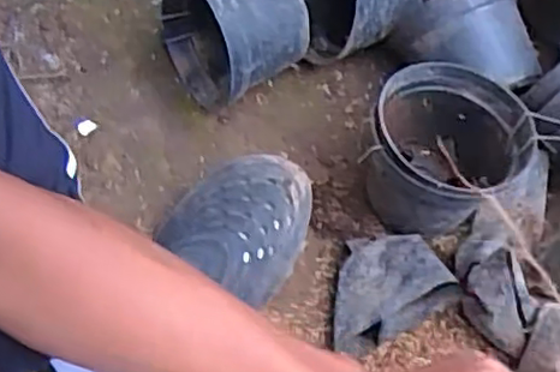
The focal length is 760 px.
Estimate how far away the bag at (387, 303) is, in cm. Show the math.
Endpoints: (334, 295), (459, 295)
True size ≈ 10.2 cm
Apparent size = 459 - 334 = 125 px
Distance from the camera = focal length · true size / apparent size = 760 · 10.2 / 125 = 62.0 cm
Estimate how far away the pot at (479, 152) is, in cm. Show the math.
Endpoints: (368, 149), (538, 149)
True size ≈ 14.7 cm
Apparent size = 538 - 368 = 170 px
Distance from the camera = focal length · true size / apparent size = 760 · 14.7 / 170 = 65.7 cm
